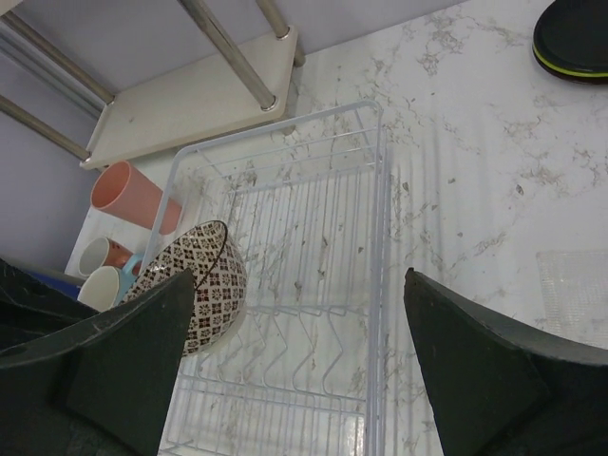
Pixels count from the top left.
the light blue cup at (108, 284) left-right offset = 26 cm to the left
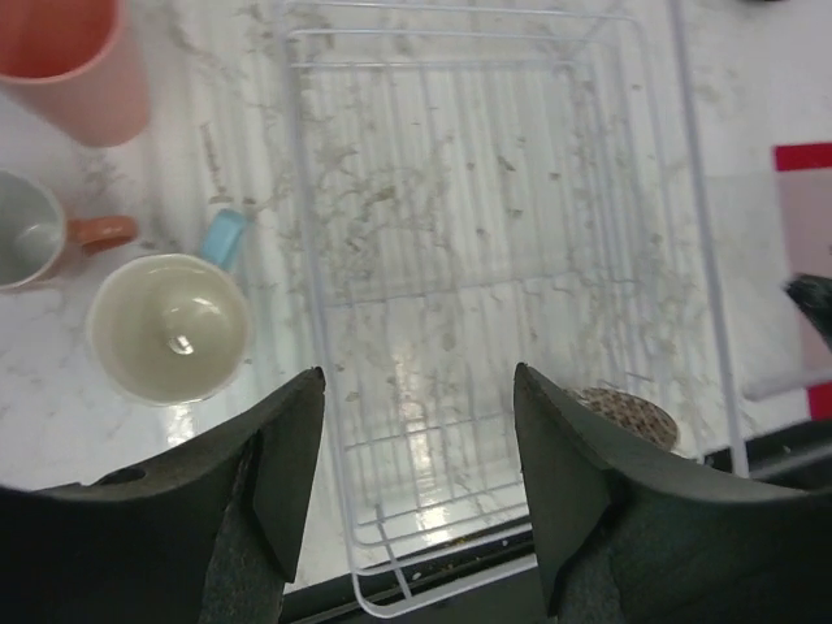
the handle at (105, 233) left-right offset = 19 cm to the left
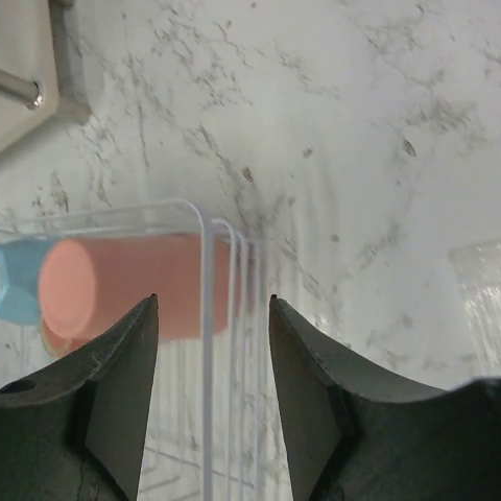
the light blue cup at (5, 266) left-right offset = 17 cm to the left
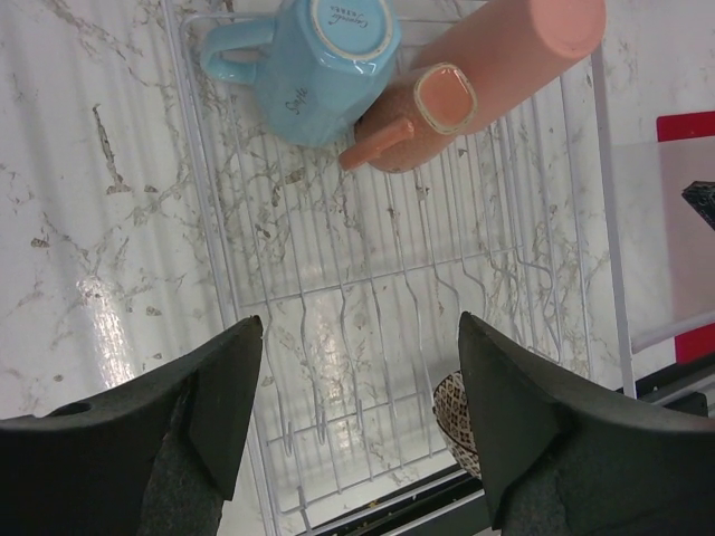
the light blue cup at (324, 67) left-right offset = 2 cm to the left
